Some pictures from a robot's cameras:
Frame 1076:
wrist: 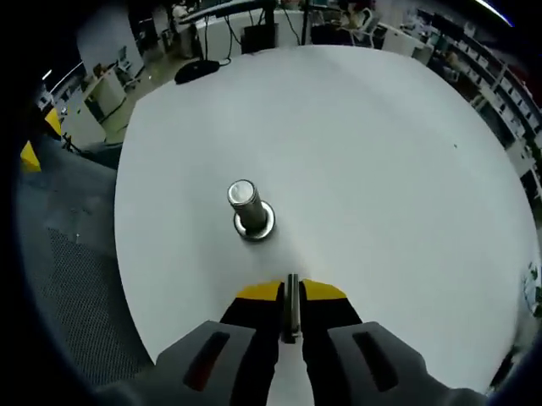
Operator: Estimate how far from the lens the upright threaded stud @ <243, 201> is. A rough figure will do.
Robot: 103 millimetres
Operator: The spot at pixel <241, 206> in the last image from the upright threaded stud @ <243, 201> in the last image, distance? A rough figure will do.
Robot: 5 millimetres
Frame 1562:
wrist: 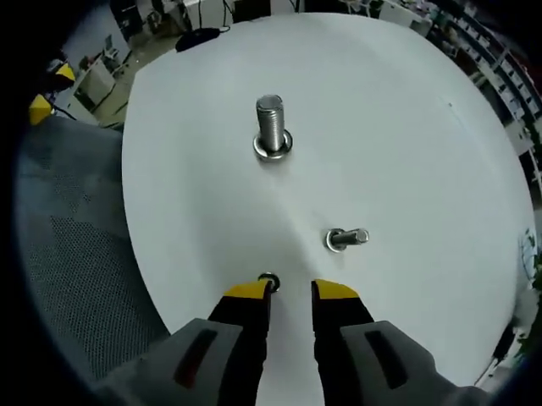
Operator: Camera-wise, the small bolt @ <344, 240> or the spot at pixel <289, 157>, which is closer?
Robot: the small bolt @ <344, 240>
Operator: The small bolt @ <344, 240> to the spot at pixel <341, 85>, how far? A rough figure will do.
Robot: 211 millimetres
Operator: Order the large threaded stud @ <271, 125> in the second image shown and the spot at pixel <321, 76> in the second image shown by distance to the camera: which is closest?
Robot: the large threaded stud @ <271, 125> in the second image shown
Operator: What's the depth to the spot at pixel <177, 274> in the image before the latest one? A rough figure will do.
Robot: 143 millimetres
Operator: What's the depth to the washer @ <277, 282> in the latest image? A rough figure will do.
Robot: 140 millimetres
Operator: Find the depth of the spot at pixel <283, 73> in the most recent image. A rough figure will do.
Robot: 204 millimetres
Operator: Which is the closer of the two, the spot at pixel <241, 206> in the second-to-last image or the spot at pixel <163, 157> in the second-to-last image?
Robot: the spot at pixel <241, 206> in the second-to-last image
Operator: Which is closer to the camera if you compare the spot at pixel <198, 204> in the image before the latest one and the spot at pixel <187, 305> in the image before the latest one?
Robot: the spot at pixel <187, 305> in the image before the latest one
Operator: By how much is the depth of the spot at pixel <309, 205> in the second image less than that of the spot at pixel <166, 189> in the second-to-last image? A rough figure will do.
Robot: 25 millimetres
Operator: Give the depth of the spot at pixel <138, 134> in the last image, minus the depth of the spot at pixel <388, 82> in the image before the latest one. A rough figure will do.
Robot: -116 millimetres
